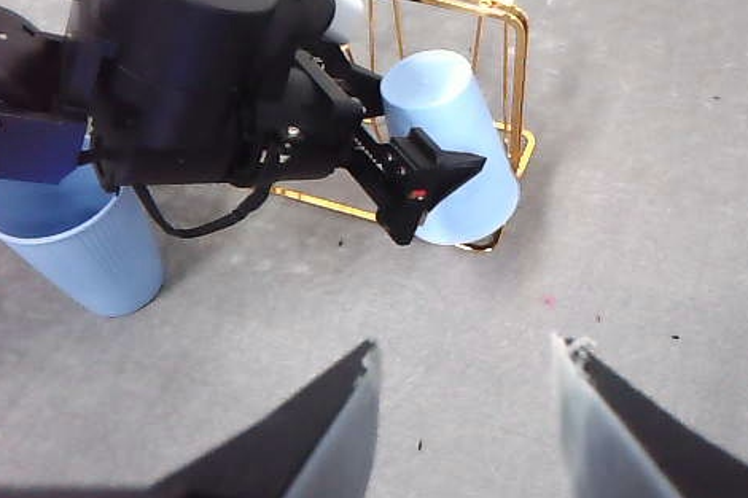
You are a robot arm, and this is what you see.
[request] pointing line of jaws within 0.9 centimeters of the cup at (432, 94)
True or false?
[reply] false
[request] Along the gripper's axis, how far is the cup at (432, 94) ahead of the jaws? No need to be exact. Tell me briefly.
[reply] About 24 centimeters, forward only.
